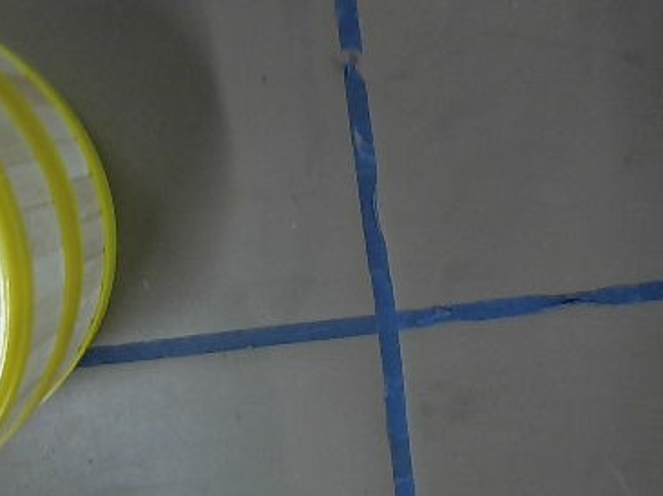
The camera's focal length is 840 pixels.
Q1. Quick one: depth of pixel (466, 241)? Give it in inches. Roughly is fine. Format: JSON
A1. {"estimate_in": 16}

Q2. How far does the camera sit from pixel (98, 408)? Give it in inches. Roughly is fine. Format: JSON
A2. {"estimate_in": 17}

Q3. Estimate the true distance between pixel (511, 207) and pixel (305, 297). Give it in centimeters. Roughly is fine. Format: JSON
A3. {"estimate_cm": 11}

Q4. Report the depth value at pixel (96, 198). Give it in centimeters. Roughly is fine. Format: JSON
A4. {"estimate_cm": 39}

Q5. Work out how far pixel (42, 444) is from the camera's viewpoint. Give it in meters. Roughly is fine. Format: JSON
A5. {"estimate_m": 0.43}

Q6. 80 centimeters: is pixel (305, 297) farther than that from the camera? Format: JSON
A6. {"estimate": false}

